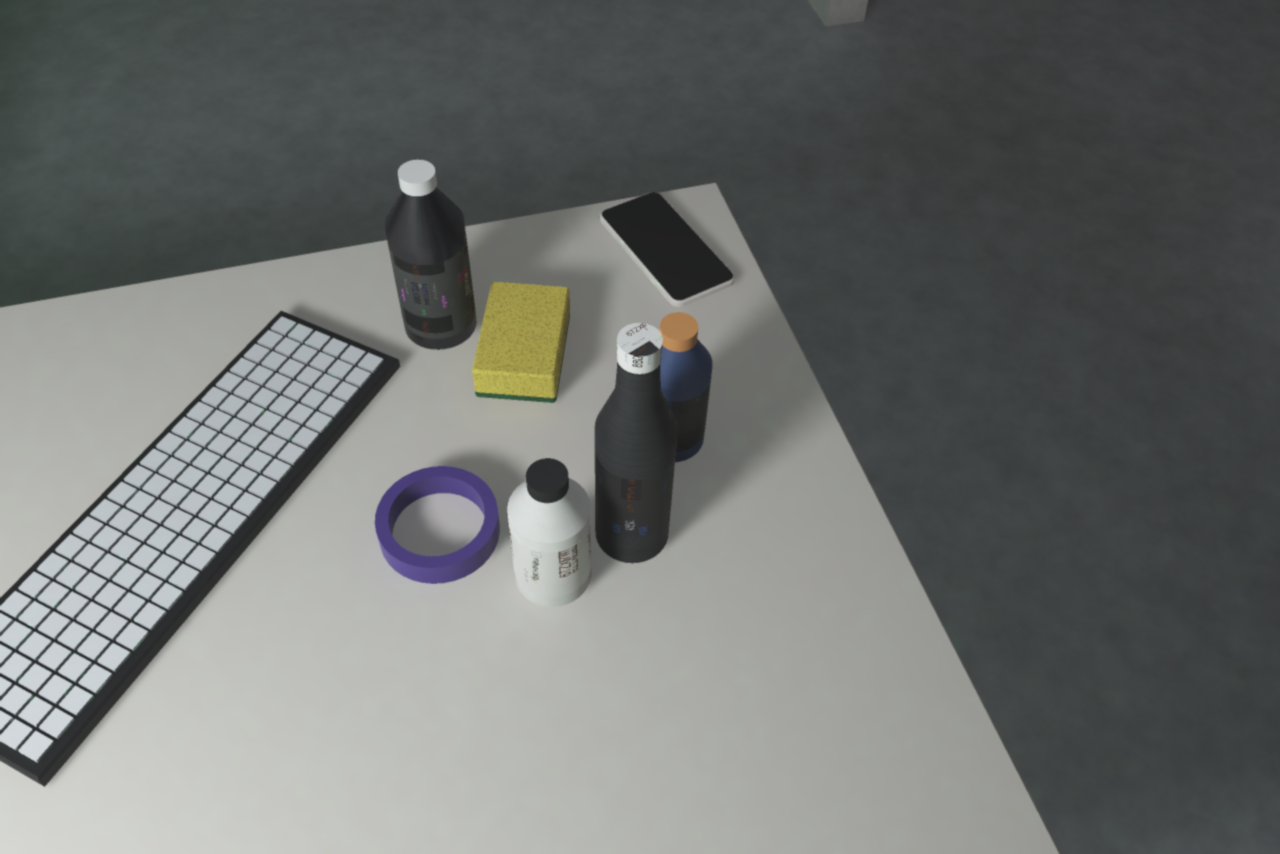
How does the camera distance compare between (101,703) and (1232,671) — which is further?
(1232,671)

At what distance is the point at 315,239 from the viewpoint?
214.8 centimetres

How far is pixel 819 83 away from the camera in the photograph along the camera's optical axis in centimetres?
250.0

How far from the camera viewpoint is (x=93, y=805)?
2.540ft

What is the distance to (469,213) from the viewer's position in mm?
2205

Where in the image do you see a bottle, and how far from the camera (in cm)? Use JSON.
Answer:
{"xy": [635, 452], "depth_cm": 79.3}

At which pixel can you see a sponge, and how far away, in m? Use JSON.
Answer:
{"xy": [522, 342], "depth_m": 1.000}

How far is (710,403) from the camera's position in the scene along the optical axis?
1.009 meters

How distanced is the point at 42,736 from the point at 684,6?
7.550 ft

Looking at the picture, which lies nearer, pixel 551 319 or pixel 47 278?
pixel 551 319

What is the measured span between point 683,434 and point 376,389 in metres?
0.278

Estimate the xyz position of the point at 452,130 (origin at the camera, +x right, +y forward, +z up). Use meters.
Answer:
(-0.391, 2.362, 0.619)

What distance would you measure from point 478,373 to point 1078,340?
1.415 meters

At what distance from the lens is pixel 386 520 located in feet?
2.936

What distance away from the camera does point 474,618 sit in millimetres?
870

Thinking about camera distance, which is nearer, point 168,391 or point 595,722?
point 595,722

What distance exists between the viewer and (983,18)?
2678mm

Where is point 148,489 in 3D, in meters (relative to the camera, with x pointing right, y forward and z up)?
(-0.397, 0.915, -0.051)

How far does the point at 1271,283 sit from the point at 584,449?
173.5 cm
